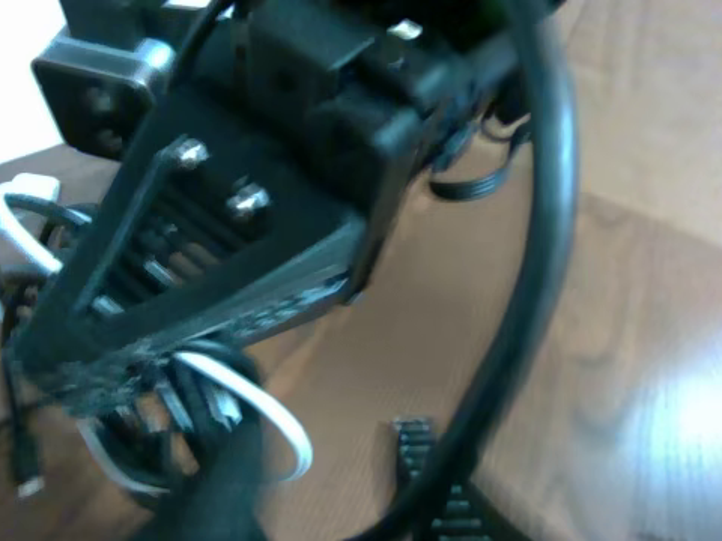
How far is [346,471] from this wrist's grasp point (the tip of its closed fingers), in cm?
21.3

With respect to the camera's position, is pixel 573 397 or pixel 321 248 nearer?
pixel 321 248

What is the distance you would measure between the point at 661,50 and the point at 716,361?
1.290 feet

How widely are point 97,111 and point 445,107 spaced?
0.387 ft

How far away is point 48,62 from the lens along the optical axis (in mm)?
149

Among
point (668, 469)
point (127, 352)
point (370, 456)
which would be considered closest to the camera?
point (127, 352)

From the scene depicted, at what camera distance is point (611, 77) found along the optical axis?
66.8 cm

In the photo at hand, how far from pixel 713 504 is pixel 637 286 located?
27.7cm

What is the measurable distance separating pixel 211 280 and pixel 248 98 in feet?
0.162

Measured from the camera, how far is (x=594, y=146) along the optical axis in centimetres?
71.8

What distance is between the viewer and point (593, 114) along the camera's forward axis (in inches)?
27.46

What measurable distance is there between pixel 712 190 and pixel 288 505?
71.8 cm

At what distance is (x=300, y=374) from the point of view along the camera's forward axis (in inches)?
13.29

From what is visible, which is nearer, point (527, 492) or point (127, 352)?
point (127, 352)

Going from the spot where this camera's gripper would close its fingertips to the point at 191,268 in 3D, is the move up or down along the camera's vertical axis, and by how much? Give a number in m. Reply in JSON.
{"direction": "up", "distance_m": 0.034}

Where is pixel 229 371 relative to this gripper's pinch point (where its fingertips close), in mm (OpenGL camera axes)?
(-25, 9, -21)

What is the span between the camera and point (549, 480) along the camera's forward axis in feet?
1.073

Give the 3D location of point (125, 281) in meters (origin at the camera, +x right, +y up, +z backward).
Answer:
(-0.057, -0.003, -0.115)

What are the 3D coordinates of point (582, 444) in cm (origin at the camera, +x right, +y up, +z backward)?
(15.9, -12.5, -36.0)

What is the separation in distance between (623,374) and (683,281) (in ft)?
0.834

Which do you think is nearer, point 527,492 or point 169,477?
point 169,477

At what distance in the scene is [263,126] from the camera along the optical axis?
0.127 m

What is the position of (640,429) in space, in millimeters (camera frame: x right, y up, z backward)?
(215, -123, -389)

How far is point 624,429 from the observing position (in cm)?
38.4

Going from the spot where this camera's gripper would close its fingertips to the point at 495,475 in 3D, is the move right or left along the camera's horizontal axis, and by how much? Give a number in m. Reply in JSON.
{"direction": "right", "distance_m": 0.093}

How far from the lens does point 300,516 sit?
261 mm

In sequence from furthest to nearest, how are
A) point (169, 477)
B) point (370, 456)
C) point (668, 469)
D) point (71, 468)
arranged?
point (668, 469) → point (370, 456) → point (71, 468) → point (169, 477)
